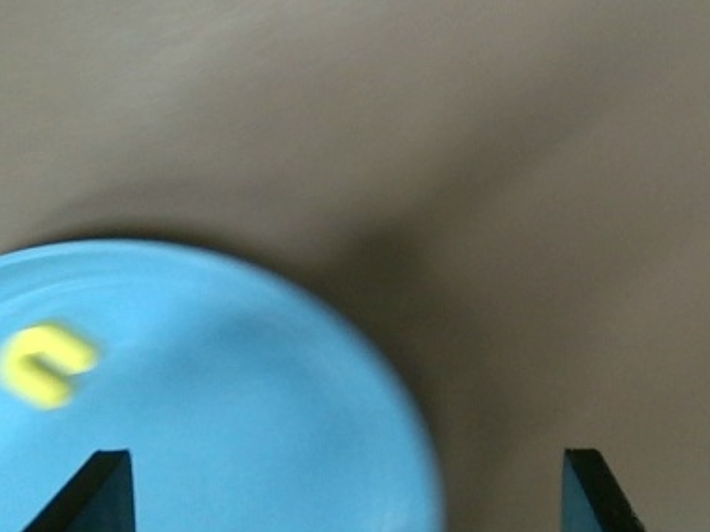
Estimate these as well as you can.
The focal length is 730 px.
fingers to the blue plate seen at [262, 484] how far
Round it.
10 cm in a straight line.
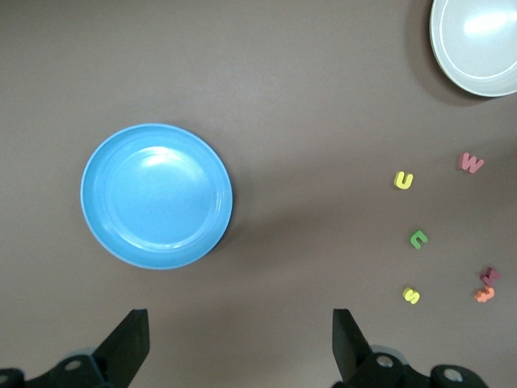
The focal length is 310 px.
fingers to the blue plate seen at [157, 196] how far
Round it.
31 cm in a straight line.
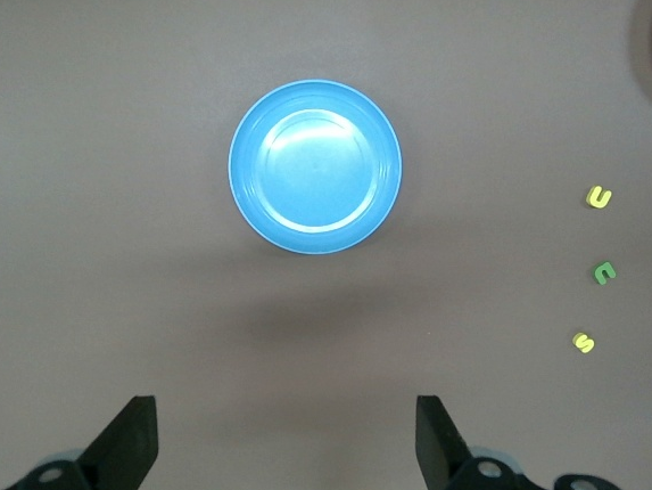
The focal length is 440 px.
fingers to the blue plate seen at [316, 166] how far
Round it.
39 cm in a straight line.
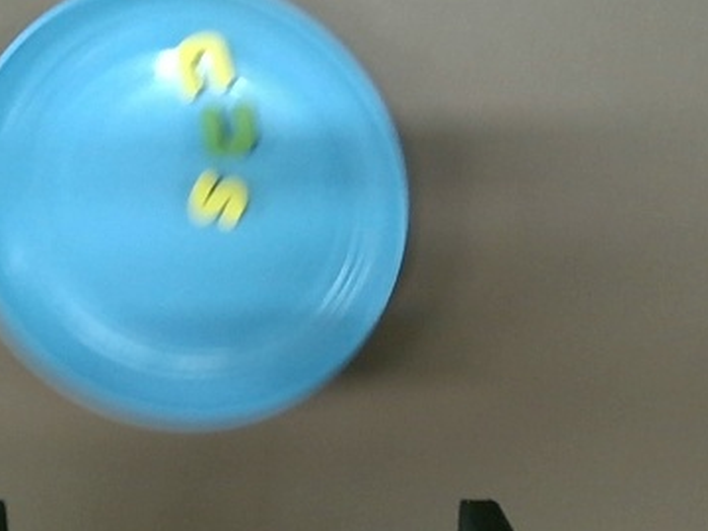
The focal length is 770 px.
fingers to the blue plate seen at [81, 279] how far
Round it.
21 cm in a straight line.
